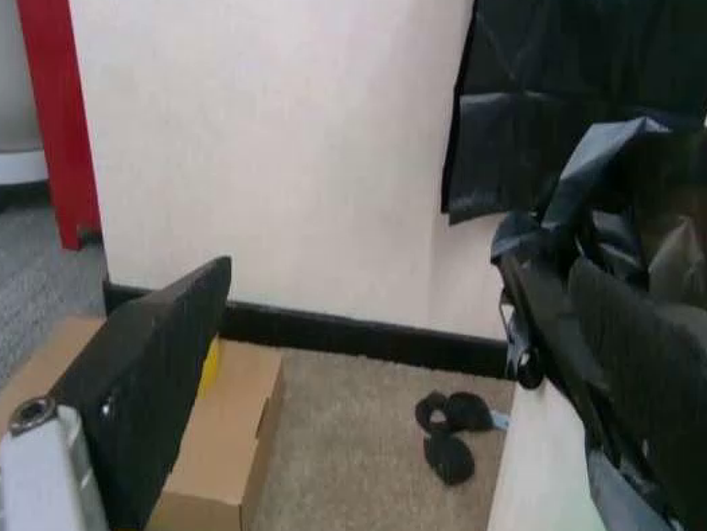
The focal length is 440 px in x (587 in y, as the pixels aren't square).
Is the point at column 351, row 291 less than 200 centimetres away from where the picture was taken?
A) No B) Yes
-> B
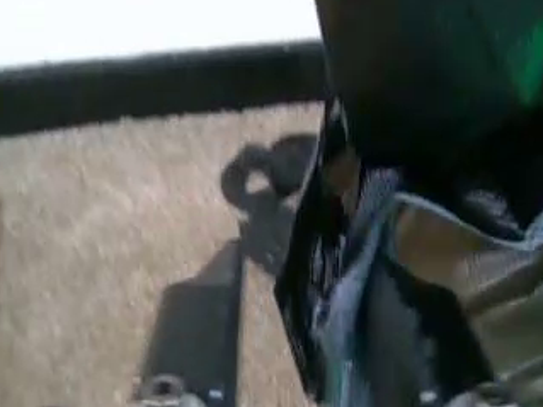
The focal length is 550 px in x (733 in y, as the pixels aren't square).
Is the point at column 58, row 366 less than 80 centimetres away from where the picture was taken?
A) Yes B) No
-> A
